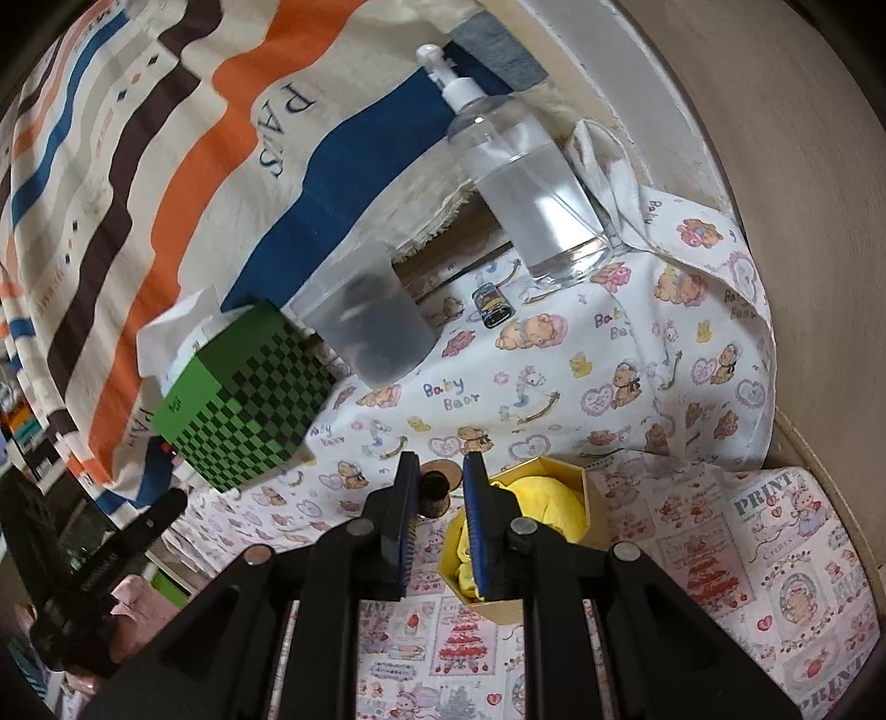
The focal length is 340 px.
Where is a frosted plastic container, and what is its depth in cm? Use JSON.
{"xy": [355, 301], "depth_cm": 24.6}
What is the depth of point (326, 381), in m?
0.380
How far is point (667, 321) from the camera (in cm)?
19.3
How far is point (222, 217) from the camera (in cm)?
26.8
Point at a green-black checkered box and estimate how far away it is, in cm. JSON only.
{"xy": [241, 409], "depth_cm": 26.1}
